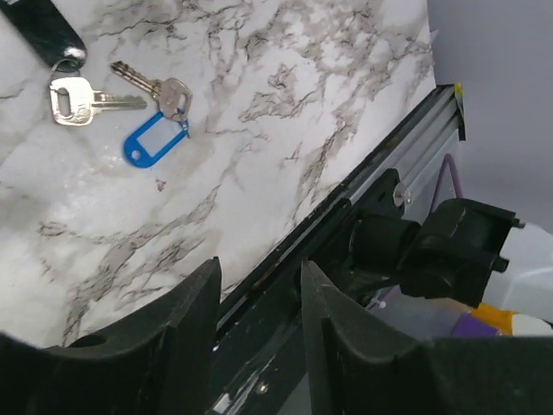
20 centimetres: is the surface at <456, 290> farther than that from the camera? Answer yes or no. Yes.
If I'm looking through this camera, how far away is the surface at <275, 287>? Use a full sentence. The surface at <275, 287> appears at a camera distance of 34.9 centimetres.
The surface at <439, 124> — depth? Use a full sentence. The camera's distance to the surface at <439, 124> comes out to 55.8 centimetres.
